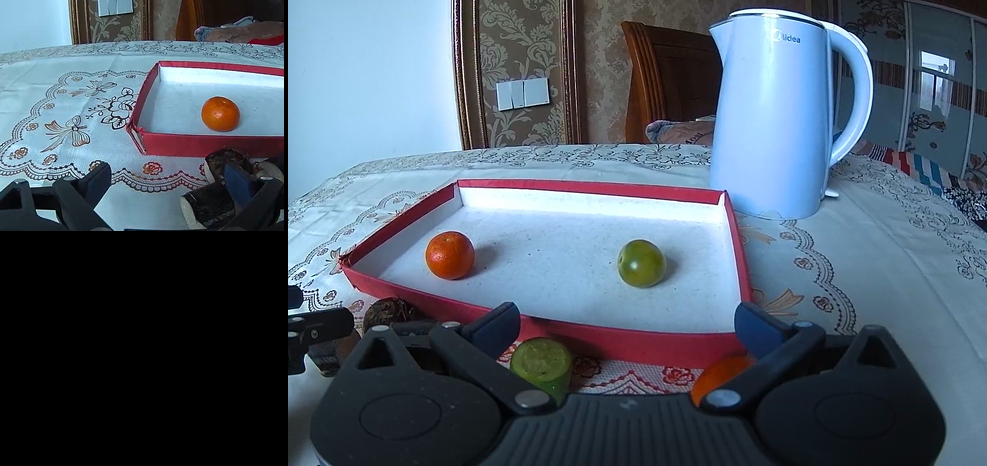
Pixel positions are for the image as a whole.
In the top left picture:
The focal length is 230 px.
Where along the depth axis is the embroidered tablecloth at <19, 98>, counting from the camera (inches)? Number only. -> 13.9
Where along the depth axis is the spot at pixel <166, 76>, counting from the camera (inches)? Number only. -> 14.5
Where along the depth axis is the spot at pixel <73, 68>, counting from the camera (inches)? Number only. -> 18.3
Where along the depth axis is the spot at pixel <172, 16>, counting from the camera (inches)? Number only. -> 47.7
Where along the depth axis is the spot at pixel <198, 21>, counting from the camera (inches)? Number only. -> 45.0
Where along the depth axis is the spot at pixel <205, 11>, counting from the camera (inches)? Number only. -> 46.0
